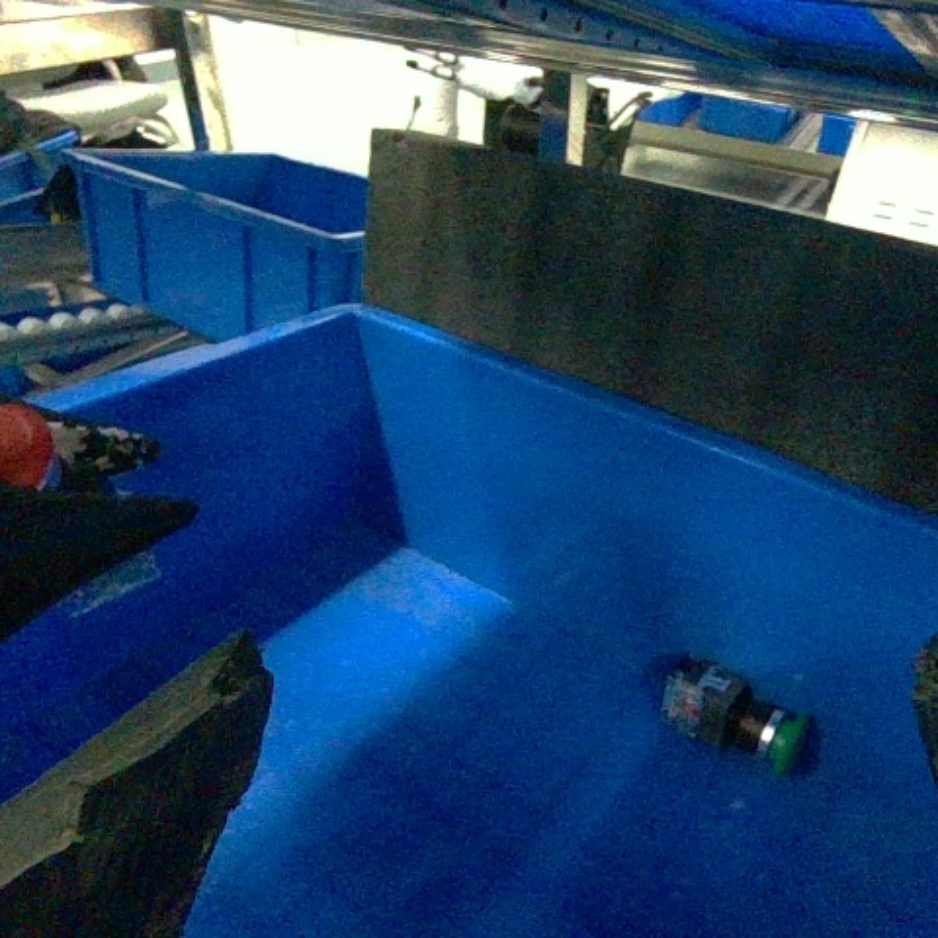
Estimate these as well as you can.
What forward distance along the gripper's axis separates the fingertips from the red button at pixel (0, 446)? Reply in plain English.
The forward distance from the fingertips along the approach axis to the red button at pixel (0, 446) is 12.7 centimetres.

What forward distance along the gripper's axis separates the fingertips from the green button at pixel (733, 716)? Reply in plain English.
The forward distance from the fingertips along the approach axis to the green button at pixel (733, 716) is 23.3 centimetres.

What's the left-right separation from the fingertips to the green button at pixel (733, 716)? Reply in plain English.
I need to move sideways to line up with the green button at pixel (733, 716), and the move is 10.5 centimetres to the right.

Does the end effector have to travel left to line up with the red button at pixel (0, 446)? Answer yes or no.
Yes

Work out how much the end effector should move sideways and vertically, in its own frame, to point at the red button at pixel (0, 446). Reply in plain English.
To line the gripper up with the red button at pixel (0, 446) in its own frame, it should move 16.6 centimetres to the left and 3.9 centimetres down.

